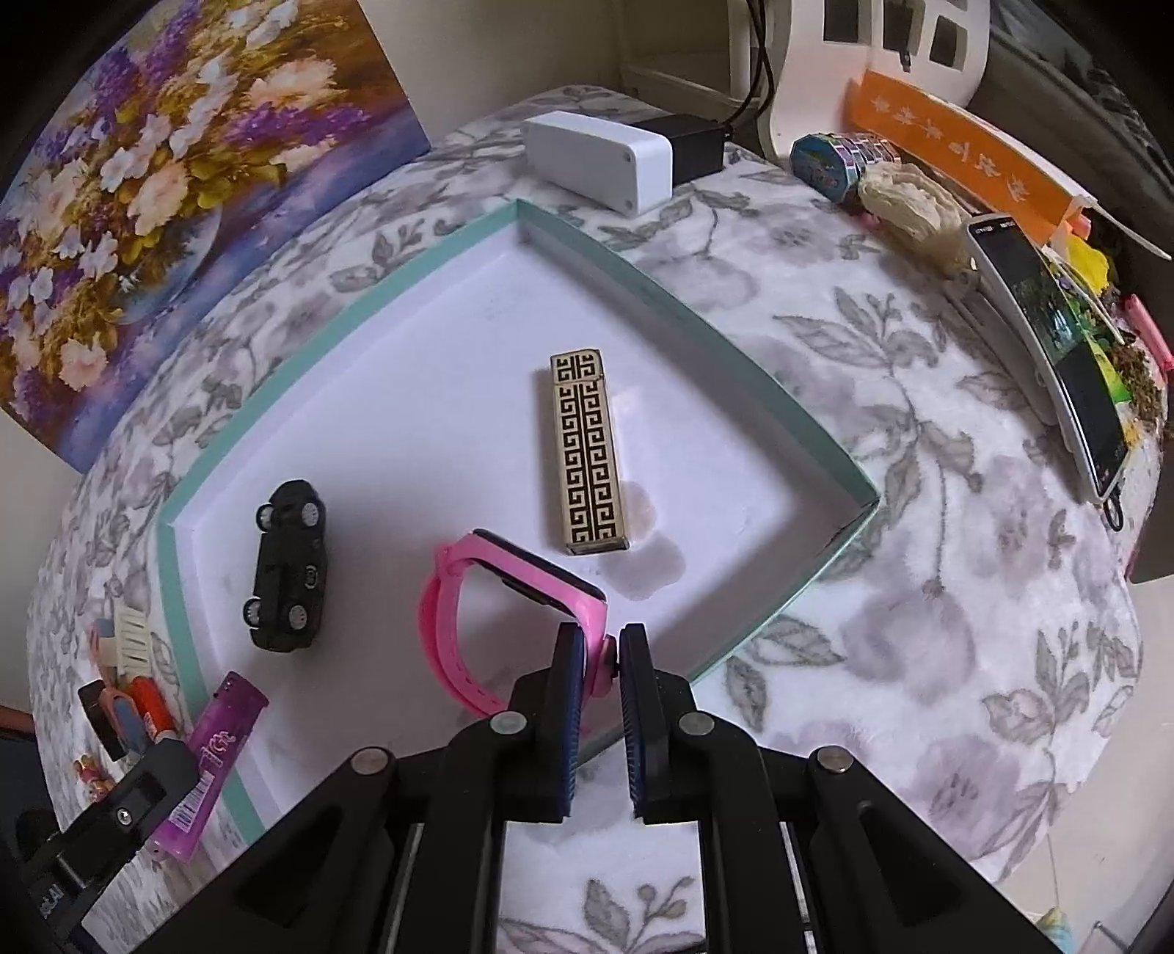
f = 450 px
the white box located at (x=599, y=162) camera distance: 20.0 centimetres
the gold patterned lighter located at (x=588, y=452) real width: 2.0 centimetres
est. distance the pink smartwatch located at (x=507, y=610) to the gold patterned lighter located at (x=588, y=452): 6.4 centimetres
